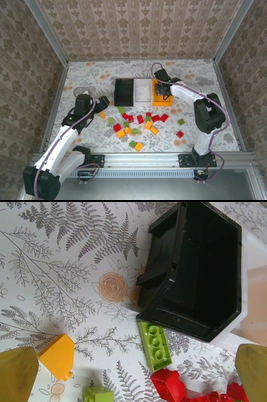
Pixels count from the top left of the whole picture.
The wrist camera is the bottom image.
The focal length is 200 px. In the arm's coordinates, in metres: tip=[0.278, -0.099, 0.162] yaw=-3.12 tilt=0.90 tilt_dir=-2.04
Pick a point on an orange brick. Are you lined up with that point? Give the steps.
Orange brick: pixel (58, 355)
Where the gripper would land, going straight down: (73, 350)
Gap right in the picture ~ -0.013 m
Gap up in the picture ~ -0.004 m
Picture right, in the arm's axes = (cos(yaw), sin(yaw)) = (cos(-3.12), sin(-3.12)) = (-1.000, -0.022)
Picture up, in the arm's axes = (-sin(yaw), cos(yaw)) = (0.022, -1.000)
Move = gap right * picture right + gap up * picture up = -0.013 * (-1.000, -0.022) + (-0.004) * (0.022, -1.000) = (0.013, 0.004) m
New position = tip + move = (0.278, -0.099) + (0.013, 0.004) = (0.291, -0.095) m
Distance to move = sqrt(0.013**2 + 0.004**2) = 0.014 m
Lined up (within 0.02 m)? 0.014 < 0.02, so yes
